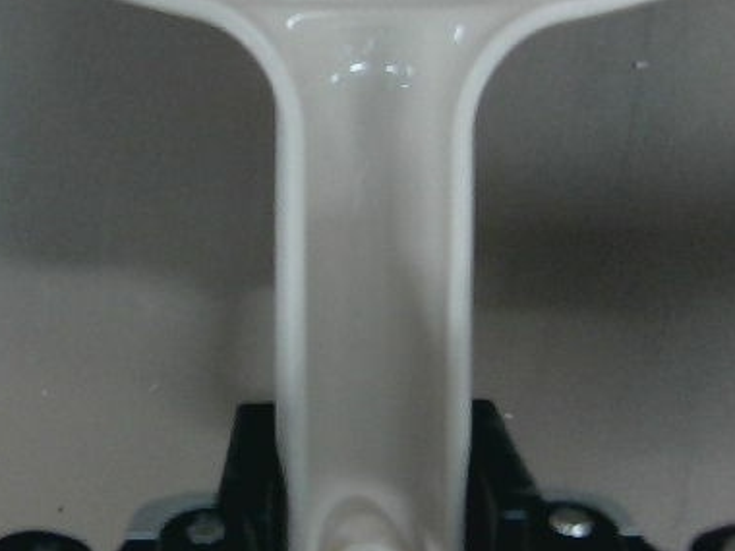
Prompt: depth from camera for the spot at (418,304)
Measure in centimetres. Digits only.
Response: 15.3

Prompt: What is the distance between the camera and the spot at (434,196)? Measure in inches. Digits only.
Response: 5.9

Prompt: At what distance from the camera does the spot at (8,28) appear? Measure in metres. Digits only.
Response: 0.198

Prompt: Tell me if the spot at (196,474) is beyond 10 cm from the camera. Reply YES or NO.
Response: YES.

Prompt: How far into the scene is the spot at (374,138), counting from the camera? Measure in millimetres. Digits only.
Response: 154

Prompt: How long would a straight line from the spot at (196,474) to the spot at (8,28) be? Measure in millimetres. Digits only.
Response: 119

